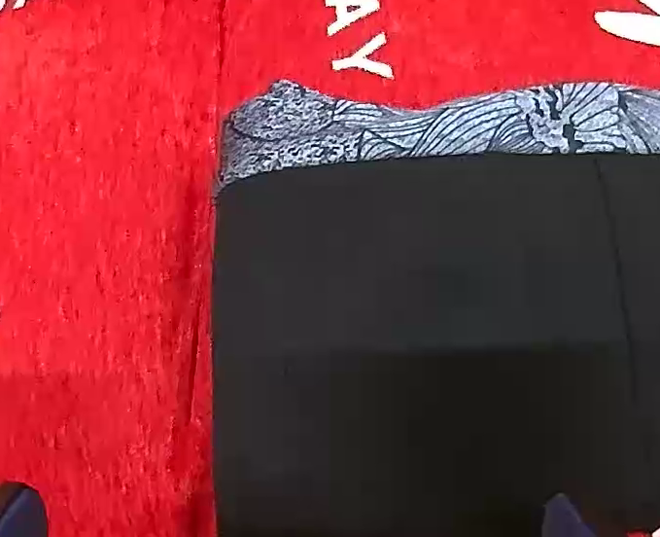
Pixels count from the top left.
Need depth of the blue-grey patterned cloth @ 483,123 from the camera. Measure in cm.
Its depth is about 24.0 cm.
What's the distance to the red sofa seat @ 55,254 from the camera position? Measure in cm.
Maybe 31.2 cm.
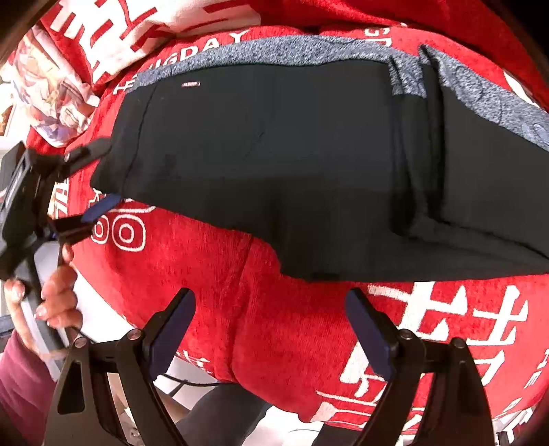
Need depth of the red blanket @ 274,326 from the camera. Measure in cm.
Its depth is about 16.9 cm.
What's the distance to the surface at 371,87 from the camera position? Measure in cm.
Maybe 11.6 cm.
